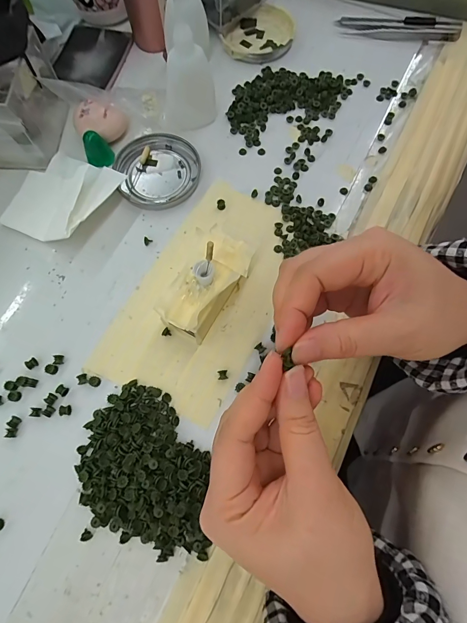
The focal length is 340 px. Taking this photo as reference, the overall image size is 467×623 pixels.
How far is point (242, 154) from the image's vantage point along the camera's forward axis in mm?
329

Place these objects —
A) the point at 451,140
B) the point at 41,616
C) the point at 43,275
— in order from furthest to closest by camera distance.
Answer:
the point at 451,140, the point at 43,275, the point at 41,616

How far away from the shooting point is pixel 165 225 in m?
0.304

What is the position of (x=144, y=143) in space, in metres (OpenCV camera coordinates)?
(-0.085, -0.160, 0.327)

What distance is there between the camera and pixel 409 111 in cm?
33.5

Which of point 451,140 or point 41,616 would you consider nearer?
point 41,616

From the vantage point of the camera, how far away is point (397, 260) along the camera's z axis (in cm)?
17.5

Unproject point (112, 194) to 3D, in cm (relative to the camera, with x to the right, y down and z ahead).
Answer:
(-10.7, -10.3, 30.3)

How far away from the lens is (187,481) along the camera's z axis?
0.748 ft

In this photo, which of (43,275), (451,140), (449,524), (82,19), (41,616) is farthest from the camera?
(82,19)

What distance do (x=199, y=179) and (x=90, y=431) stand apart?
0.230 meters

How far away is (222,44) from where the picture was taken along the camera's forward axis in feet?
1.203

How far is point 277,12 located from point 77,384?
43.7cm

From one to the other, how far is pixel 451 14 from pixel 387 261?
39.8 cm

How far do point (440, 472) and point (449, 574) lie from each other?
2.21 inches

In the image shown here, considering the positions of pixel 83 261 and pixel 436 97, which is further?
pixel 436 97

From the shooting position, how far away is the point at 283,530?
14.9cm

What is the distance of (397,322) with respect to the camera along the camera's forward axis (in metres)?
0.177

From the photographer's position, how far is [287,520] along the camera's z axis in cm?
15.1

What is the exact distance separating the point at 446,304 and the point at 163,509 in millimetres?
208

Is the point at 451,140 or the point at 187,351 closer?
the point at 187,351

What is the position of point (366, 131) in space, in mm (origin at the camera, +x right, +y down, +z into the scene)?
(130, -177, 338)

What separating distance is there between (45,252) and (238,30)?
32.4cm
